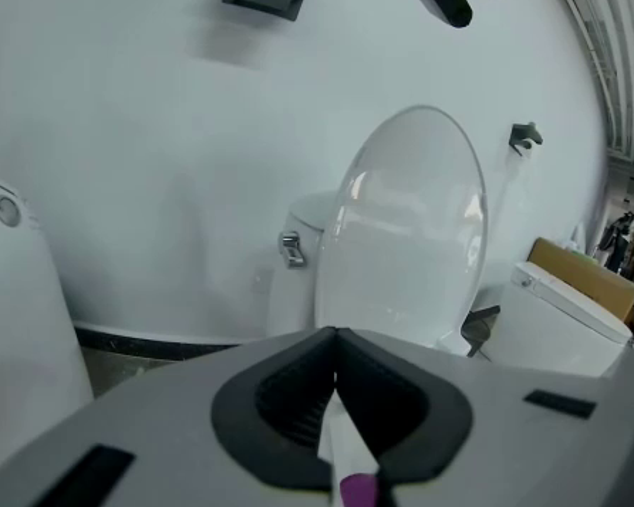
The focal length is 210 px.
> Let me know the depth of the spot at pixel (511, 340). I need it in centimetres.
83.0 cm
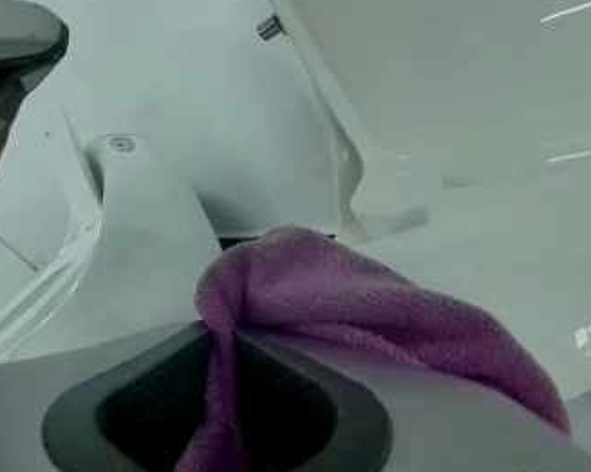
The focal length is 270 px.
> Let me know the depth of the spot at pixel (24, 154). I need it in centimetres.
73.1 cm
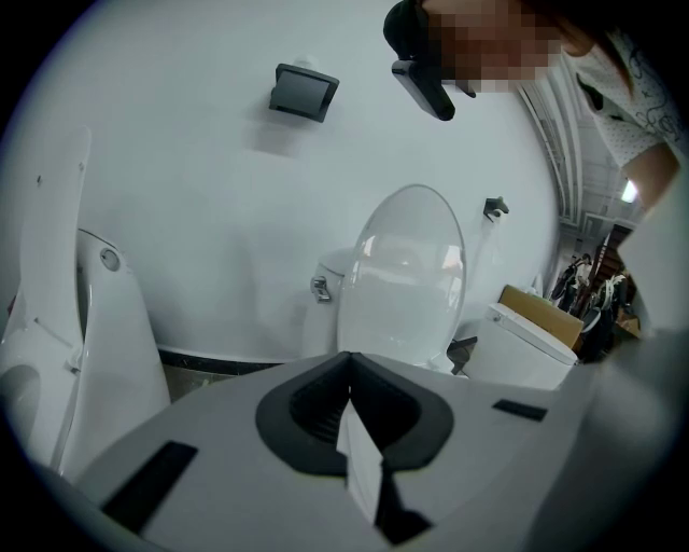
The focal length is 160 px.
> Let me know the depth of the spot at pixel (356, 224). I need it in centimetres.
54.3 cm
